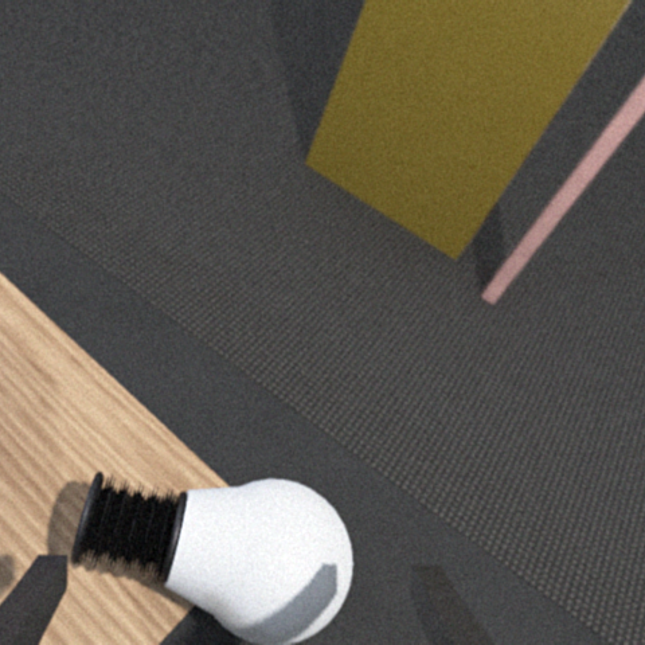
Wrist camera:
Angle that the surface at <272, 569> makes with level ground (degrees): 31
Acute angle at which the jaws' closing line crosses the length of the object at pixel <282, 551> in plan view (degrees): 6
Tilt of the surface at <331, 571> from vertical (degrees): 51
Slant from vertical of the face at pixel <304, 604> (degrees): 40
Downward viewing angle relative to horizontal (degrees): 45
